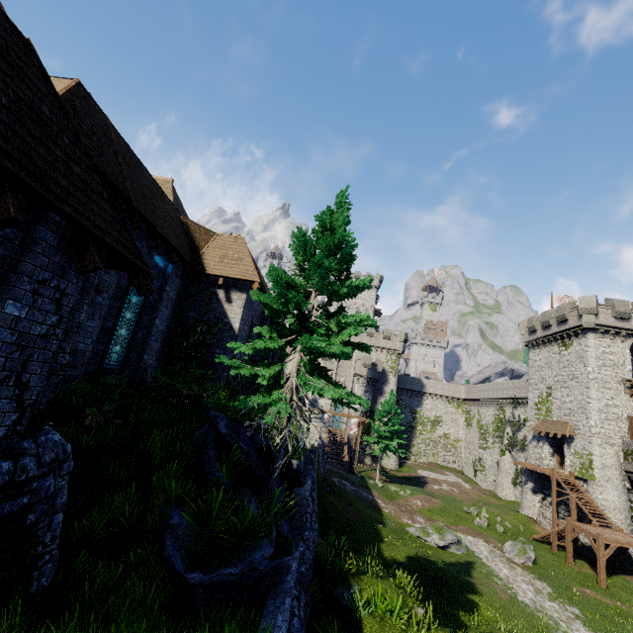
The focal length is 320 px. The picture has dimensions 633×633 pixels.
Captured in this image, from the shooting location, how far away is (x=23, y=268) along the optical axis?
14.5ft

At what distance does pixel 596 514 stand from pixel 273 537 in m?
34.4

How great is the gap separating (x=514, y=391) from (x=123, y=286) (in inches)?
2023

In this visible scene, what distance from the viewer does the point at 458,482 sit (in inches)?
1924

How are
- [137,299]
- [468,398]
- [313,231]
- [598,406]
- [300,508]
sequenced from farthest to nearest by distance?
[468,398] > [598,406] > [137,299] > [313,231] > [300,508]

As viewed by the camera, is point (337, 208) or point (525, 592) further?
point (525, 592)

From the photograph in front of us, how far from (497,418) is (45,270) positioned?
58.7 metres

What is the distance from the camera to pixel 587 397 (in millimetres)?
30000

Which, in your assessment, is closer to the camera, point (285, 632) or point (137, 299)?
point (285, 632)

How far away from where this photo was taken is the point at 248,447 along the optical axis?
28.0 feet

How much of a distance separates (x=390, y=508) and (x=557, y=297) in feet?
109

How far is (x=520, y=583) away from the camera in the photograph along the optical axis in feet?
67.4

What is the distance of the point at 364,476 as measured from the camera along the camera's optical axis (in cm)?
4022

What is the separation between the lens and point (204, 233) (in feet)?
57.1

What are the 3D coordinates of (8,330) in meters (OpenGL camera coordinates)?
(-4.18, -0.19, -4.29)

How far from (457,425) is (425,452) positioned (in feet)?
27.4

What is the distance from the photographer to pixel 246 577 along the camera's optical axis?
20.4ft

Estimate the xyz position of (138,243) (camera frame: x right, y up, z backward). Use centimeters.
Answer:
(-646, 265, -1152)

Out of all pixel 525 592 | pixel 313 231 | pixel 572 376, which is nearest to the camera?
pixel 313 231

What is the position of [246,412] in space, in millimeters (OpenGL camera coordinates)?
(-2110, -2918, -9578)

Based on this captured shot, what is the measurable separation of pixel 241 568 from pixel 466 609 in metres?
17.9

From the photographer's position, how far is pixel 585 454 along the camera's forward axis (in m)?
29.3

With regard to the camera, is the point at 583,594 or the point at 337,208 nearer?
the point at 337,208
